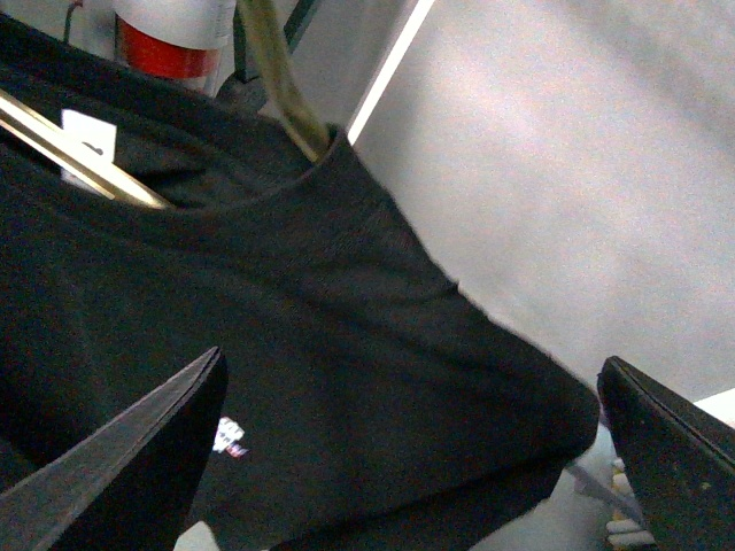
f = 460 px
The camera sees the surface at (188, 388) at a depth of 3 inches.
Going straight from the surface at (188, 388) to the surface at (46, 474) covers 1 inch.
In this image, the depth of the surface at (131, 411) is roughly 3 inches.
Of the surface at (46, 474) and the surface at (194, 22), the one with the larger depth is the surface at (194, 22).
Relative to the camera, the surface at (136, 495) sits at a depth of 3 inches.
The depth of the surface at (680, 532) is 3 inches.
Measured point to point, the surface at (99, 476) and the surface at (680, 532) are 4 inches apart.
